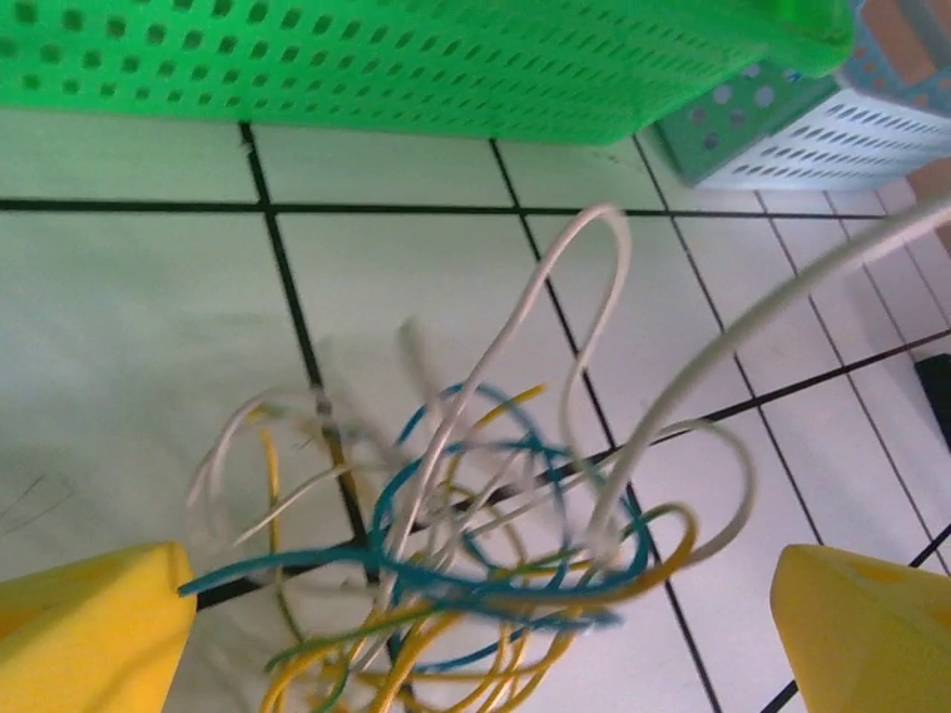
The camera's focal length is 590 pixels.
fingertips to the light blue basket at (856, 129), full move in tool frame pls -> right 7.6in; up 1.8in; forward 9.8in
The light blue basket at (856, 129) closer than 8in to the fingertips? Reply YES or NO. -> NO
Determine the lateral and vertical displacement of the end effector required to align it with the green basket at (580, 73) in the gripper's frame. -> right 1.3in; up 2.8in
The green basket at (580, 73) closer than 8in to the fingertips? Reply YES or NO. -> YES
